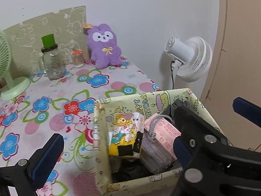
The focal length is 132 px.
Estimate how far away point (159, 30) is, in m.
0.70
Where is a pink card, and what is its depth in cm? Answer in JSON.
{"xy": [161, 136], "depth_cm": 20.7}
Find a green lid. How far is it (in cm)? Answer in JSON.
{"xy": [48, 41], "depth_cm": 42.5}
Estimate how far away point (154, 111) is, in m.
0.26
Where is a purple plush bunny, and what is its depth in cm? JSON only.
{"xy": [104, 47], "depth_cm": 52.5}
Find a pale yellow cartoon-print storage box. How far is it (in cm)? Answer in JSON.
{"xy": [129, 184], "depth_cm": 11.9}
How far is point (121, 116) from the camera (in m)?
0.23
